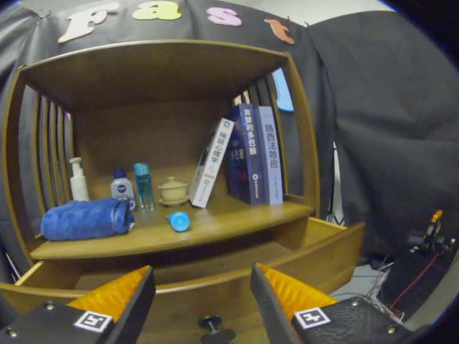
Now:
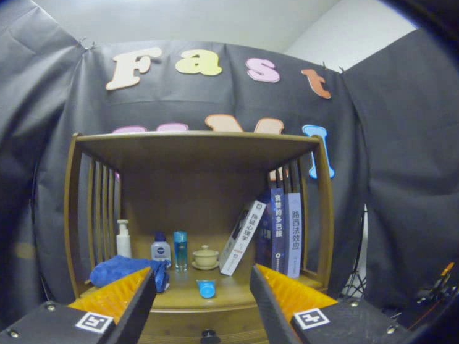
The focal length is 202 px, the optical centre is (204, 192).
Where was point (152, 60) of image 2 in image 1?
[109, 13]
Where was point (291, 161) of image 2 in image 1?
[258, 81]
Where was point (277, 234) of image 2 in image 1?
[251, 152]
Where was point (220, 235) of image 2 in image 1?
[186, 166]
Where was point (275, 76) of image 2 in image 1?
[237, 21]
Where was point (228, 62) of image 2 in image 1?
[188, 9]
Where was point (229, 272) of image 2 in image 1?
[202, 204]
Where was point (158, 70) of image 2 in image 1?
[114, 19]
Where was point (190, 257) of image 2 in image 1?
[156, 193]
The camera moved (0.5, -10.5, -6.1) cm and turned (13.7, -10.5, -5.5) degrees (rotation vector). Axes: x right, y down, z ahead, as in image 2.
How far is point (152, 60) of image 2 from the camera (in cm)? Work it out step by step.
Match in image 1: (109, 13)
Lens distortion: too large to triangulate
Depth by eye: about 80.3 cm
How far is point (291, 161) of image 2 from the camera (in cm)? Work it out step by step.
Match in image 1: (258, 81)
Lens distortion: too large to triangulate
Depth by eye: about 56.1 cm
